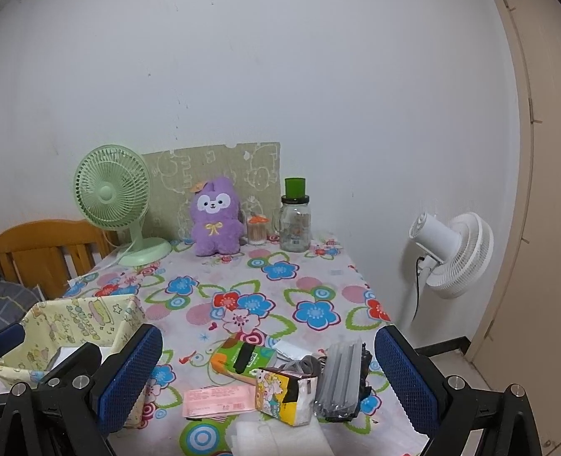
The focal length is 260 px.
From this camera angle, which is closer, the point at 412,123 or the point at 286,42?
the point at 286,42

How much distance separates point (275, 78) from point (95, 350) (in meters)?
0.76

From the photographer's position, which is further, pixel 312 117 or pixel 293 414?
pixel 312 117

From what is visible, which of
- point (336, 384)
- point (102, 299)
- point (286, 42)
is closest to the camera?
point (336, 384)

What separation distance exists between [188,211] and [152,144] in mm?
246

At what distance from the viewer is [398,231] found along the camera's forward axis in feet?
2.73

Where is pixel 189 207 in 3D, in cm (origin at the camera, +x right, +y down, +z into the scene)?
(-28.0, -6.7, 75.7)

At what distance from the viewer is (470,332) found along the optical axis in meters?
1.04

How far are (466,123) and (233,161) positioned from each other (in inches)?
33.89

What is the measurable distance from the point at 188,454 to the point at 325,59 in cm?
91.1

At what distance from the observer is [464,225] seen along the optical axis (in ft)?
2.14

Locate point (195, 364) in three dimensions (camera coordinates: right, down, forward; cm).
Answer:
(-11.6, 18.7, 30.3)

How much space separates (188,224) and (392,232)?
2.238 feet

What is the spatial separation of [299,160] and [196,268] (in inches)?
16.60

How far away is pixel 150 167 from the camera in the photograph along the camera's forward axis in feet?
2.31

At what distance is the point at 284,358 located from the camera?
0.31 metres

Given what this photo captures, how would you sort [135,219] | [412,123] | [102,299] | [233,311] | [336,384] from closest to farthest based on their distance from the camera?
[336,384], [102,299], [233,311], [135,219], [412,123]

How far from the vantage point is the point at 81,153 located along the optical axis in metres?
0.65

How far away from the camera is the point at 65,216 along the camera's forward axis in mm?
704

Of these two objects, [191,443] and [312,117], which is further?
[312,117]

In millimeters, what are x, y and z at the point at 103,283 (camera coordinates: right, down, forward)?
(-434, 126, 511)

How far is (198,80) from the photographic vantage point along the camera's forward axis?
63.9cm

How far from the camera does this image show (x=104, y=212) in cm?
50.8
